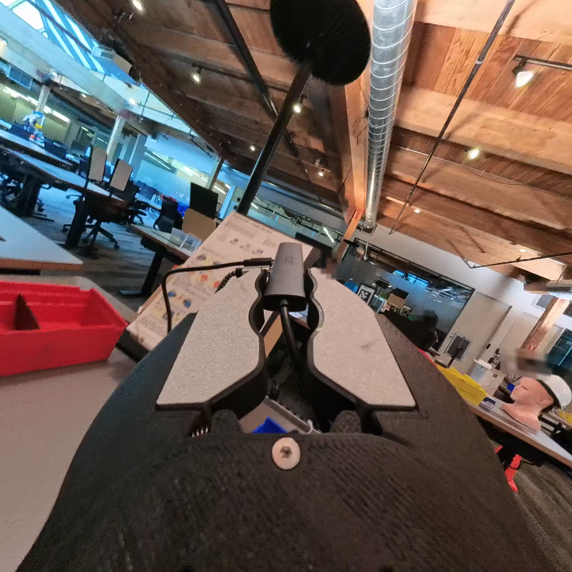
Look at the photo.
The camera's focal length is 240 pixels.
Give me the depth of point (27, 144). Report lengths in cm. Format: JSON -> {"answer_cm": 345.2}
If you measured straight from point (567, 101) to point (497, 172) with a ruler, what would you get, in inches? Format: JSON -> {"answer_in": 54.2}
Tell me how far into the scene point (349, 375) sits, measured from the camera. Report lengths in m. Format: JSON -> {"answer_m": 0.071}
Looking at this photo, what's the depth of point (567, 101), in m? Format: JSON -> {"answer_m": 2.212}
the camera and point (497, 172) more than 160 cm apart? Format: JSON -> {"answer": true}
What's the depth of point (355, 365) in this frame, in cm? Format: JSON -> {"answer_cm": 7.4}
